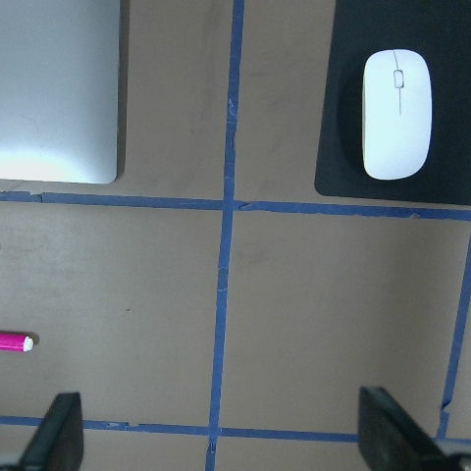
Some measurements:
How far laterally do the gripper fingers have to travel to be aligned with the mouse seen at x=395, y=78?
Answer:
Right 6.7 in
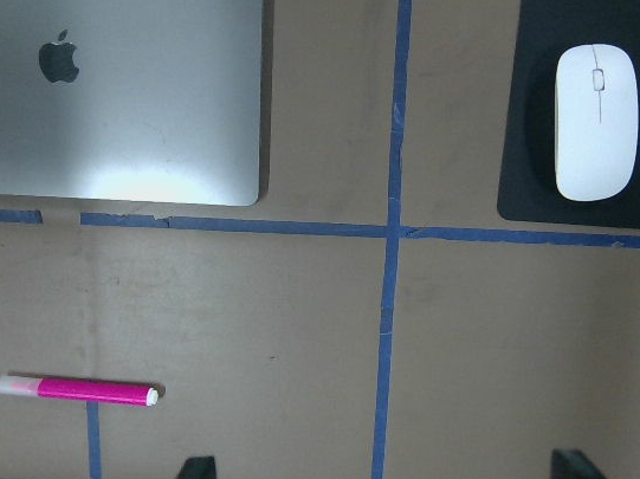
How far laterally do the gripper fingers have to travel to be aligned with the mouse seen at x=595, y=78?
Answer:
Right 6.7 in
